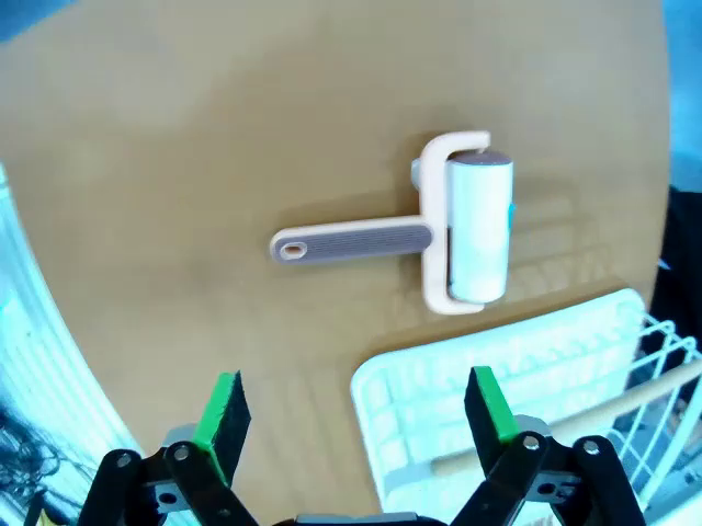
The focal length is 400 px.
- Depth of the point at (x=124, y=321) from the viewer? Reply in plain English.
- 301 mm or so.
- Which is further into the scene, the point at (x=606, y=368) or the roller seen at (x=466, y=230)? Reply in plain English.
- The point at (x=606, y=368) sits farther back.
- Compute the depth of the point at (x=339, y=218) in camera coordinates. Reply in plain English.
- About 284 mm.
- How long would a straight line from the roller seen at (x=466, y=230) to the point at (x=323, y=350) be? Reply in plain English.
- That's roughly 155 mm.
